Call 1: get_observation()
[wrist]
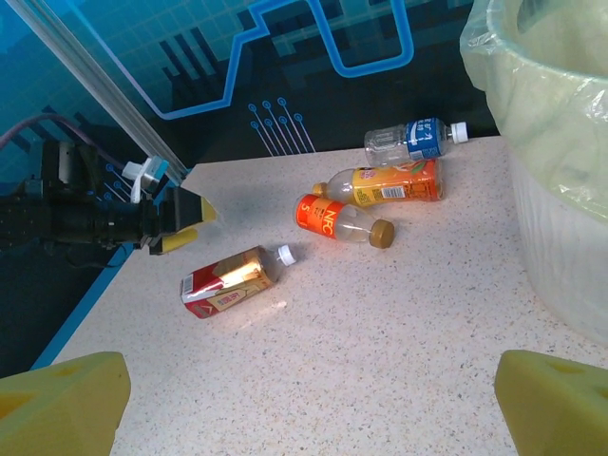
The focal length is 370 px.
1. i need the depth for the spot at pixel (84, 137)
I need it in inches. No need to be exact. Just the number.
32
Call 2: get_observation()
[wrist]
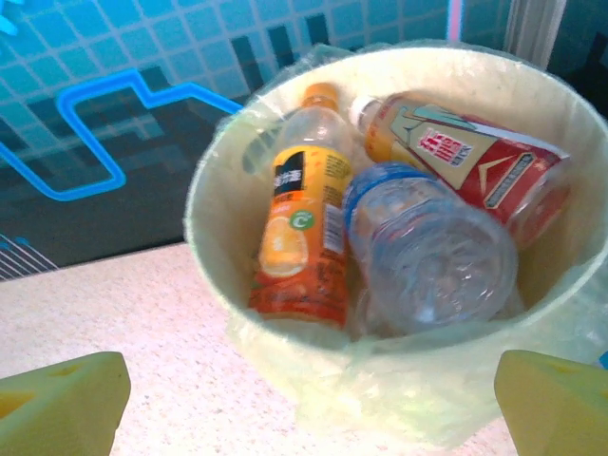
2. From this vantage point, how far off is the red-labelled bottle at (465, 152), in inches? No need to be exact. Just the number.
9
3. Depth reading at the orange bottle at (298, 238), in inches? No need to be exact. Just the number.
9
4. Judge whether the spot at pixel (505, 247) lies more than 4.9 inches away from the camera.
yes
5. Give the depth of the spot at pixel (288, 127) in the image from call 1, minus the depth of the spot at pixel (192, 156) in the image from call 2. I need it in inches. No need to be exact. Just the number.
9
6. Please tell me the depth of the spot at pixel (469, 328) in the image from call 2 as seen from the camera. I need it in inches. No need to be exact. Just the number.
6
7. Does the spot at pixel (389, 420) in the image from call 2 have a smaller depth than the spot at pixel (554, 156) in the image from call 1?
yes
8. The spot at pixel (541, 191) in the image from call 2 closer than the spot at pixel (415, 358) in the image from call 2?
no
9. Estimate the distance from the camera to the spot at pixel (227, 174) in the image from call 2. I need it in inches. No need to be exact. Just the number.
12
